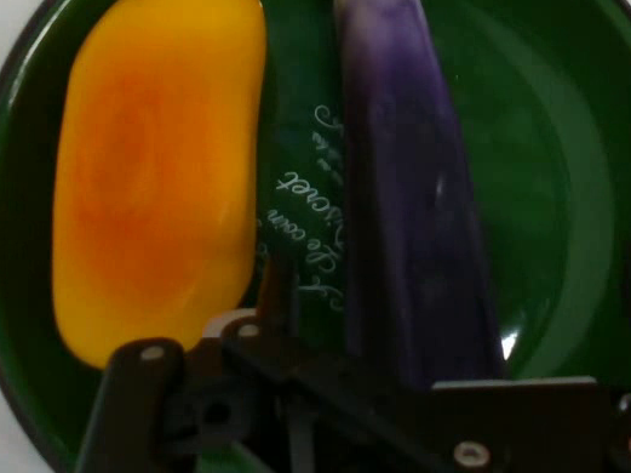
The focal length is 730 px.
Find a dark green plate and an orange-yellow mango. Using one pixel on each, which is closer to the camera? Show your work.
Dark green plate: at (579, 134), depth ≈ 26.7 cm
Orange-yellow mango: at (155, 159), depth ≈ 21.4 cm
Depths: 21.4 < 26.7
Closer to the camera: orange-yellow mango
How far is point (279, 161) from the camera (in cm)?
25.4
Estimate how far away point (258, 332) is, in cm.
13.4
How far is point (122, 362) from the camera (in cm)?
12.6
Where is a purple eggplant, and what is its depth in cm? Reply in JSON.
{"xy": [409, 194], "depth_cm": 21.2}
